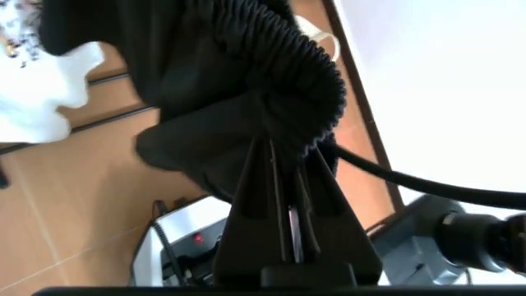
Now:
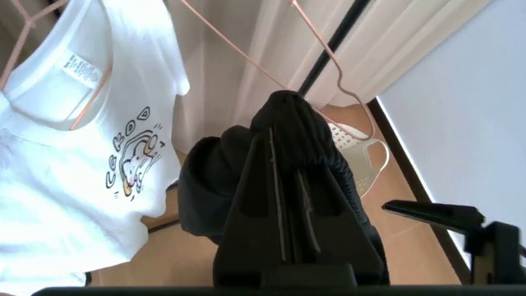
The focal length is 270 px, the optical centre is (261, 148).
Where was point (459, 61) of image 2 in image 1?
out of view
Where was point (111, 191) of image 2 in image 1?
out of view
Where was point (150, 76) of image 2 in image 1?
out of view
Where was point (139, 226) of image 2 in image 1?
[51, 112]
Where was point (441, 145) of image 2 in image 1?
[390, 45]
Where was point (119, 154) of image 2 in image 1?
out of view
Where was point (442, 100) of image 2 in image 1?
out of view
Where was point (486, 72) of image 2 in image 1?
out of view
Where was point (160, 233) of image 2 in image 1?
[90, 132]
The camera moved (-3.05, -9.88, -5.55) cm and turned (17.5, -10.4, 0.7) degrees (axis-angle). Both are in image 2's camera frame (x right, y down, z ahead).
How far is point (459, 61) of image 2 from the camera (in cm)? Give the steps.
Match in image 1: out of view, so can't triangulate
Depth ≈ 116.3 cm
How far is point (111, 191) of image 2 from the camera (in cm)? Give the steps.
Match in image 1: out of view, so can't triangulate
Depth ≈ 50.9 cm
